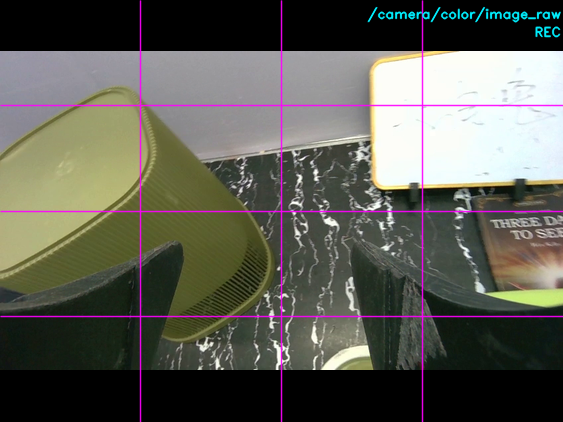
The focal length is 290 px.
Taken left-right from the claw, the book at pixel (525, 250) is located 0.35 metres to the right.
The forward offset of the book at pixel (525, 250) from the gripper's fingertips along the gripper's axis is 0.13 metres.
